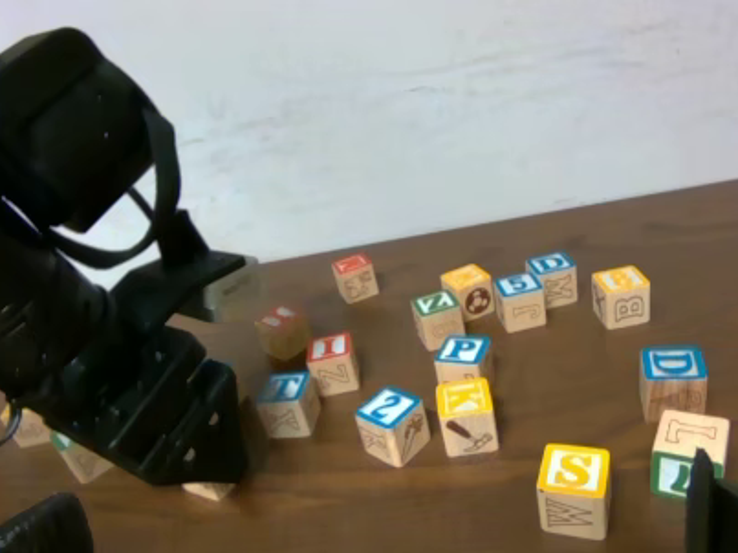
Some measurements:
Depth to the block at (575, 466), please. I need it in m. Format: JSON
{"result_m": 0.273}
Where along the depth axis is the red-faced cube at (332, 363), counting from the camera in m? Format: JSON
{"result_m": 0.401}
how wide the red-faced cube at (332, 363) is in m? Format: JSON
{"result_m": 0.030}
Not the length, the width: how wide is the block at (575, 466) in m? Format: JSON
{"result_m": 0.031}
